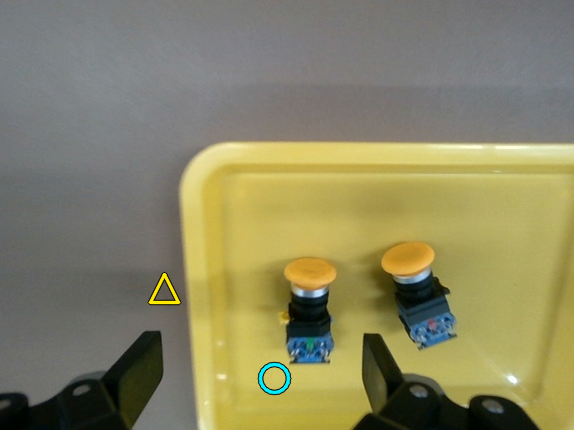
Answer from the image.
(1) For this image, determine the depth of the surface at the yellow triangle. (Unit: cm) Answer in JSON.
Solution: {"estimate_cm": 27.7}
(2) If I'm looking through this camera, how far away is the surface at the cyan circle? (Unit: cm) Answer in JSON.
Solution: {"estimate_cm": 30.2}
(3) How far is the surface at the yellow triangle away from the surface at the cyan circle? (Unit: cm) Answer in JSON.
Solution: {"estimate_cm": 12.4}
